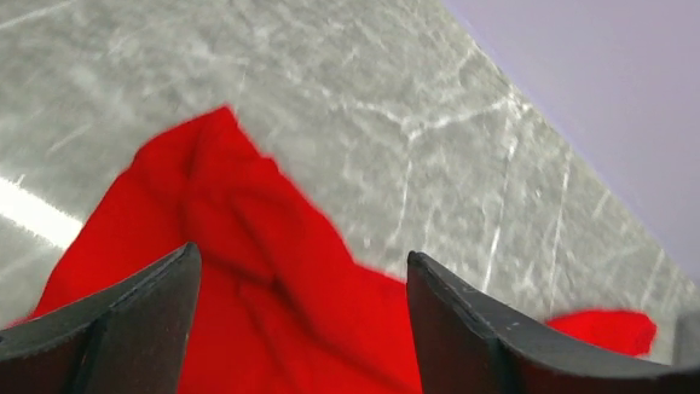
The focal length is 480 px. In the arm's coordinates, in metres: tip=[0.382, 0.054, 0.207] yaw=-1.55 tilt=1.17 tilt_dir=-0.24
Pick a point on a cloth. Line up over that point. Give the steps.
Cloth: pixel (302, 330)
Where the gripper would land: (157, 282)
Offset right in the image ≈ 0.101 m
Offset up in the image ≈ -0.031 m
Image right, in the arm's axes = (cos(yaw), sin(yaw)) = (cos(-1.55), sin(-1.55)) = (0.021, -1.000)
Image up, in the arm's axes = (-sin(yaw), cos(yaw)) = (1.000, 0.021)
Move = offset right × image right + offset up × image up = 0.101 × (0.021, -1.000) + (-0.031) × (1.000, 0.021) = (-0.029, -0.102) m
Target = tip + move = (0.382, 0.054) + (-0.029, -0.102) = (0.353, -0.048) m
Length of the move = √((-0.029)² + (-0.102)²) = 0.106 m
Already lined up (within 0.02 m)? 0.106 ≥ 0.02, so no
